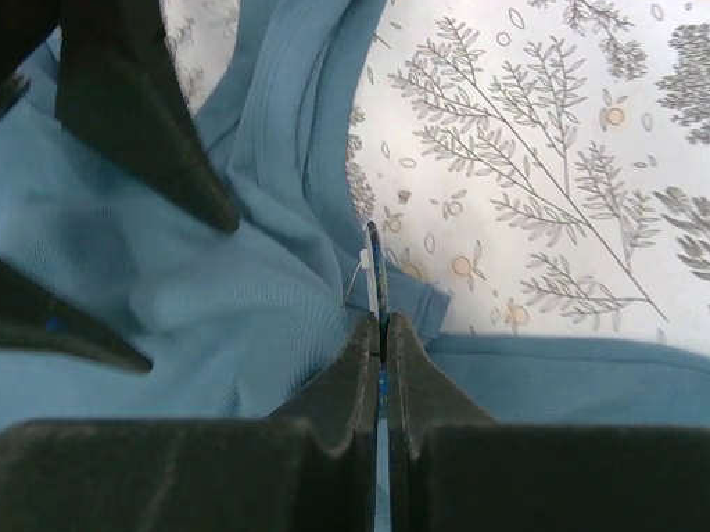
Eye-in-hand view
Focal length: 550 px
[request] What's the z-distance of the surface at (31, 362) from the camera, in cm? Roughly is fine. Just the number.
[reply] 26
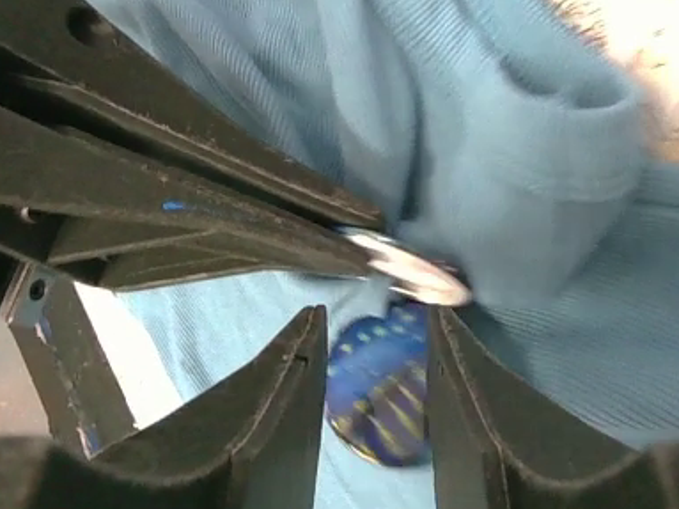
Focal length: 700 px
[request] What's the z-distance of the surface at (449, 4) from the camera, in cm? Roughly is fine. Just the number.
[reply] 16
